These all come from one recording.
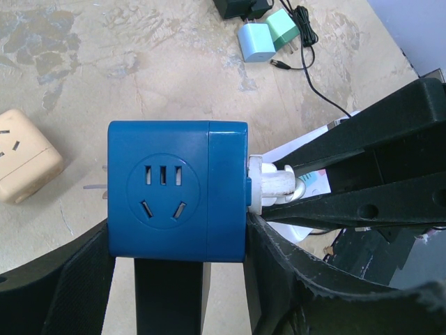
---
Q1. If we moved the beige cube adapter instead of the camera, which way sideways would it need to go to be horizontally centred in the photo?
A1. right

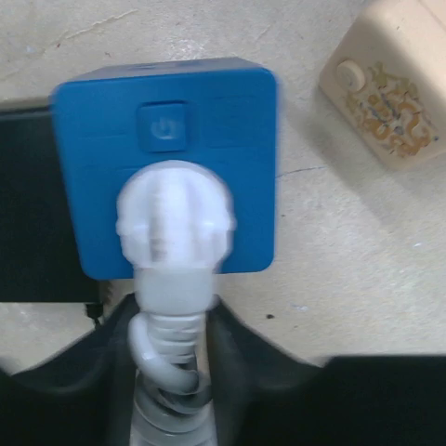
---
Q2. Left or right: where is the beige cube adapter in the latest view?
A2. right

